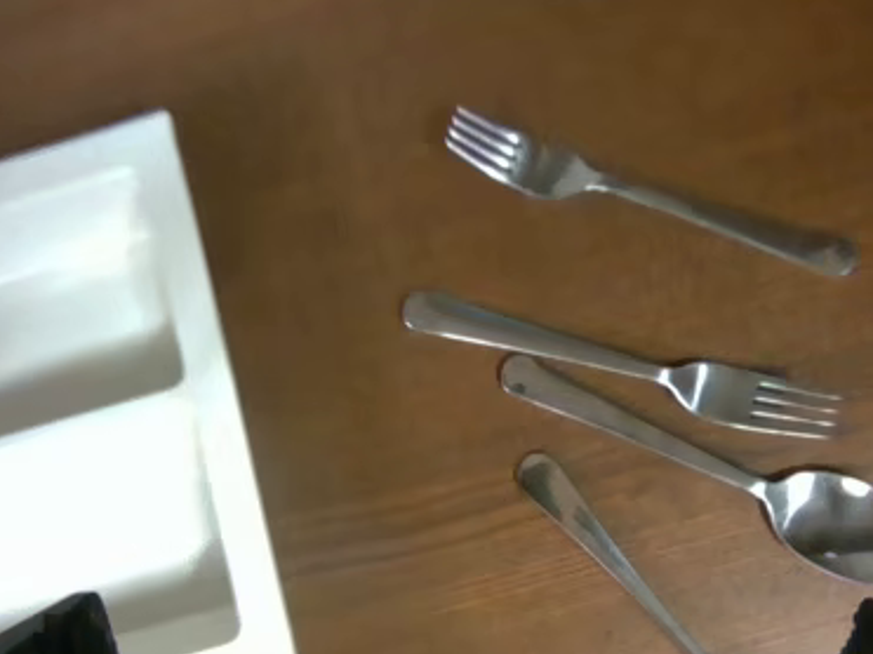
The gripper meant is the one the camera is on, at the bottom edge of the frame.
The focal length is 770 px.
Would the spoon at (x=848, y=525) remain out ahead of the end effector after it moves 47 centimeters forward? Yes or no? no
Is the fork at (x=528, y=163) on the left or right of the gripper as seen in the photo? right
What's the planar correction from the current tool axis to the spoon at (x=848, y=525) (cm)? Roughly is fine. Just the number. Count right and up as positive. (+16, -13)
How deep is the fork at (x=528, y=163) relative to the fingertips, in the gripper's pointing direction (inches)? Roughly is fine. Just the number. 11
